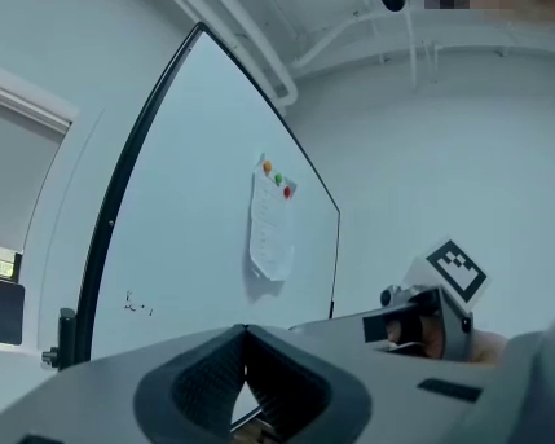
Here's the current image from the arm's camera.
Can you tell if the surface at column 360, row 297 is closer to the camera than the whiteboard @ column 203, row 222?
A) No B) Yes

A

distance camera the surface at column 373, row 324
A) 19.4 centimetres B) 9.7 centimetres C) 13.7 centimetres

C

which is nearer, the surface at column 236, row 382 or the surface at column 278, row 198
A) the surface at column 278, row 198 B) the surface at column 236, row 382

B

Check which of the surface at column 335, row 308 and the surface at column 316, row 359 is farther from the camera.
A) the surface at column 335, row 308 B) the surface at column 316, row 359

A

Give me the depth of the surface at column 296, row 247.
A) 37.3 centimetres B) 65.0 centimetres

B

